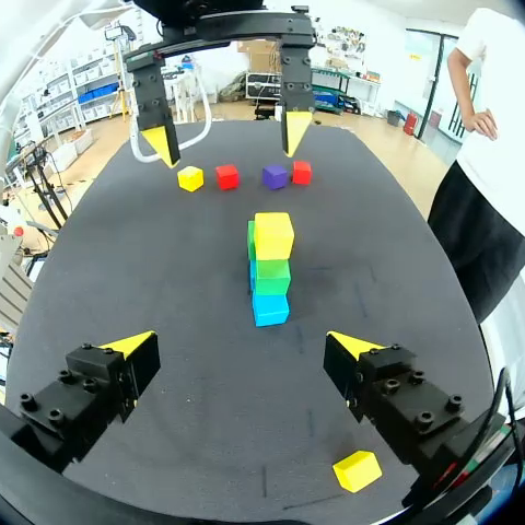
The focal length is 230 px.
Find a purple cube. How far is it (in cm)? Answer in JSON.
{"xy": [276, 175], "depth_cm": 35.6}
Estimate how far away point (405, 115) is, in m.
3.007
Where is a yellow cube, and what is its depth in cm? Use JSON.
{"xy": [272, 226], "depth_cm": 19.5}
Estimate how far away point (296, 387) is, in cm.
18.8
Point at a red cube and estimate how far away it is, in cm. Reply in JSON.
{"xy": [226, 174], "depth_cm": 35.7}
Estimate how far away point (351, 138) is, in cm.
55.3
